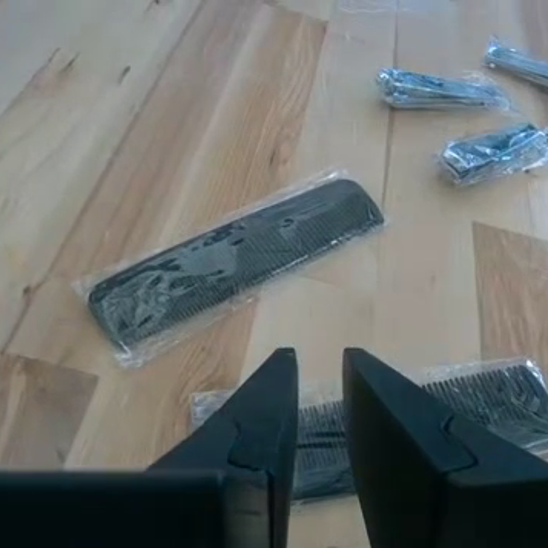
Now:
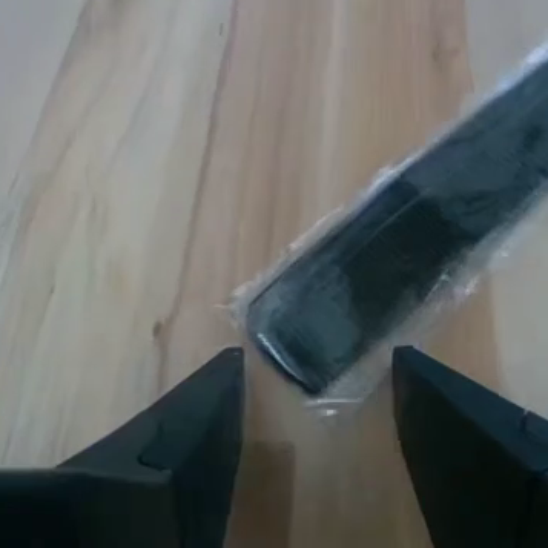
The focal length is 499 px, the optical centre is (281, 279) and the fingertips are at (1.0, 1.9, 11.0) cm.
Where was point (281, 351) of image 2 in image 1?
[107, 320]
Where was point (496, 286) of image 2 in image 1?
[261, 306]
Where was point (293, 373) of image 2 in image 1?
[112, 335]
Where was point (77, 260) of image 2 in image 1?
out of view
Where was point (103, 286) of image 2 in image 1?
out of view
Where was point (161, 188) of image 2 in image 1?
[58, 201]
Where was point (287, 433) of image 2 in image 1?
[97, 369]
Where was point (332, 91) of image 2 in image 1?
[196, 165]
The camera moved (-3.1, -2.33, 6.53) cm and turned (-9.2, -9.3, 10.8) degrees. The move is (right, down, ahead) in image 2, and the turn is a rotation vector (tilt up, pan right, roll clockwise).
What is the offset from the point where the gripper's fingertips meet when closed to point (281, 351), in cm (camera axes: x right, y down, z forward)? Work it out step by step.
Match in image 1: (107, 320)
Lens distortion: small
With the camera's turn undone = (107, 320) rotated by (9.2, 9.3, -10.8) degrees = (197, 263)
Parallax in y = 263 - 351 = -88 px
Pixels from centre = 263 - 279 = -16 px
Depth = (focal length · move down - pixels from centre · move ahead) / parallax = (499 · (-2.33) - (-16) · 6.53) / (-88) = (-1162.67 - (-104.48)) / (-88) = -1058.19 / (-88) = 12.0 cm
Right of the camera = (x - centre x) · depth / focal length = (281 - 281) · 12.0 / 499 = 0.0 cm
Down from the camera = (y - centre y) · depth / focal length = (351 - 279) · 12.0 / 499 = 1.7 cm
From the fingertips = (right, down, depth) - fingertips = (0.0, 1.7, 12.0) - (1.0, 1.9, 11.0) = (-1.0, -0.2, 1.0) cm
Between the fingers? maybe
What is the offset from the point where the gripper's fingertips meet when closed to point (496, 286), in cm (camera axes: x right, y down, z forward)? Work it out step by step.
Match in image 1: (261, 306)
Lens distortion: small
With the camera's turn undone = (261, 306) rotated by (9.2, 9.3, -10.8) degrees = (340, 221)
Parallax in x = 340 - 496 = -156 px
Pixels from centre = 340 - 281 = 59 px
Depth = (focal length · move right - pixels from centre · move ahead) / parallax = (499 · (-3.1) - 59 · 6.53) / (-156) = (-1546.9 - 385.27) / (-156) = -1932.17 / (-156) = 12.4 cm
Right of the camera = (x - centre x) · depth / focal length = (496 - 281) · 12.4 / 499 = 5.3 cm
Down from the camera = (y - centre y) · depth / focal length = (286 - 279) · 12.4 / 499 = 0.2 cm
From the fingertips = (right, down, depth) - fingertips = (5.3, 0.2, 12.4) - (1.0, 1.9, 11.0) = (4.3, -1.7, 1.4) cm
Between the fingers? no
